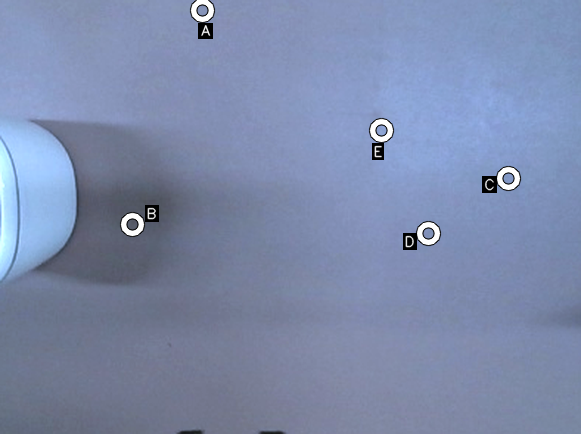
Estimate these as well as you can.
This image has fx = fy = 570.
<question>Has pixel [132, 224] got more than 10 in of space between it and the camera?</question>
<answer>yep</answer>
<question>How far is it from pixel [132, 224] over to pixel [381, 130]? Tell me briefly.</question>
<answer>Somewhere around 9.0 in.</answer>
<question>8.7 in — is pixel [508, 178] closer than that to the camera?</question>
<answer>nope</answer>
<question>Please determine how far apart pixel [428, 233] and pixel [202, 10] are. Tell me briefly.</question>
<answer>About 10.4 in, straight-line.</answer>
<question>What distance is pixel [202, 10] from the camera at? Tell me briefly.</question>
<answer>Pixel [202, 10] sits about 18.6 in away.</answer>
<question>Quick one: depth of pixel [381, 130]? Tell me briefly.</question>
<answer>Somewhere near 18.9 in.</answer>
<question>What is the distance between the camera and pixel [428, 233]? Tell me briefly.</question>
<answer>I'd say 19.3 in.</answer>
